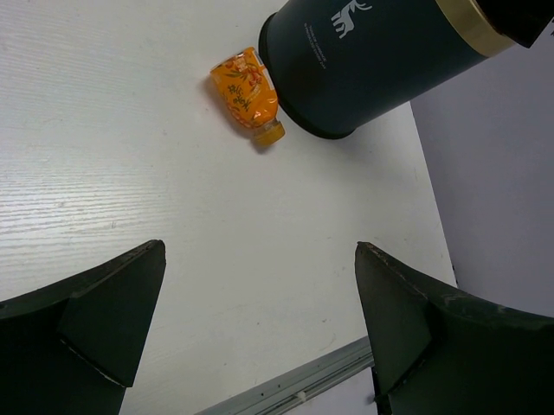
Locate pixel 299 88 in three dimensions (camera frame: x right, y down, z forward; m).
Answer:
(0.042, -0.173, 0.479)

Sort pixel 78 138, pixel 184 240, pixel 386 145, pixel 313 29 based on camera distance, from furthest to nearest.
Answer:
pixel 386 145
pixel 313 29
pixel 184 240
pixel 78 138

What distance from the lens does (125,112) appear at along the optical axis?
14.32 inches

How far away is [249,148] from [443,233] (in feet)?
1.621

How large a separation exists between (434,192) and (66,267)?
2.444 ft

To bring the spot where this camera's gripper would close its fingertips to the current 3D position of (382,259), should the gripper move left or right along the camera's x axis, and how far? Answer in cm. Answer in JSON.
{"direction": "right", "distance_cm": 4.4}

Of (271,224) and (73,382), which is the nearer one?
(73,382)

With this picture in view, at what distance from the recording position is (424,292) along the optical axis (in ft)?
0.287

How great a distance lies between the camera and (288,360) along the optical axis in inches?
16.54

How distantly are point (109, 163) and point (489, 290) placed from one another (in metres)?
0.758

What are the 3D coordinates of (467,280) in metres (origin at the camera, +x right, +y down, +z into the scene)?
(0.435, 0.154, 0.743)

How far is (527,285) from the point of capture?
66.0cm

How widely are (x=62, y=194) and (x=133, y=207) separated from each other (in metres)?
0.064

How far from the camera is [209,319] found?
371 millimetres

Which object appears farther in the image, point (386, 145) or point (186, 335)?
point (386, 145)

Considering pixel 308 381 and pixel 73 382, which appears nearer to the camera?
pixel 73 382

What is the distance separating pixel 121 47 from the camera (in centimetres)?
37.6

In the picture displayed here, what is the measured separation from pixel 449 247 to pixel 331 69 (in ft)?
1.759

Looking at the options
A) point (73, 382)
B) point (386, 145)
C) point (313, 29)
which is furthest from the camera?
point (386, 145)

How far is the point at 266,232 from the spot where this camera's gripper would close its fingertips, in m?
0.292

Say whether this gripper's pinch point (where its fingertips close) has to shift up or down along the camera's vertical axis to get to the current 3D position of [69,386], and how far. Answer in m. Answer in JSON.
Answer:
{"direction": "down", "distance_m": 0.026}

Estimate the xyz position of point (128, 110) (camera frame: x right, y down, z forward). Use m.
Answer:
(-0.154, -0.109, 0.366)

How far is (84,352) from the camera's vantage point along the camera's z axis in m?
0.087

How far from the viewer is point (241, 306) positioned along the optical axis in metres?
0.398

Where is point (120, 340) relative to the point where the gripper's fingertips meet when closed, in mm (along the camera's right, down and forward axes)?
(-42, 25, -42)

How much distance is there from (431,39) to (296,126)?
0.214 meters

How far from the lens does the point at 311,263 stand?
1.562ft
